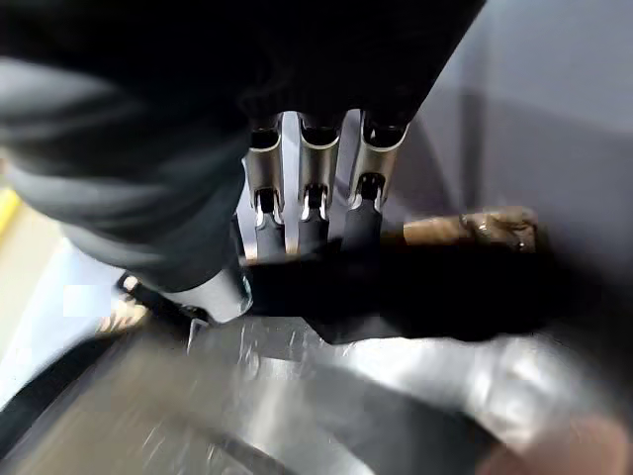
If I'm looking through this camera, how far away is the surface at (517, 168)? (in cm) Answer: 12.0 centimetres
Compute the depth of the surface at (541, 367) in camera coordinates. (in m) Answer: 0.099 metres
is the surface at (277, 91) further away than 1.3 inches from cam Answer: yes
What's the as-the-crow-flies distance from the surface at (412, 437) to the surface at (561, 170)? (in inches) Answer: 4.2 inches
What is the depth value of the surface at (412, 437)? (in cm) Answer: 9.9 centimetres
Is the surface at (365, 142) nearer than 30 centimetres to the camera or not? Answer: yes
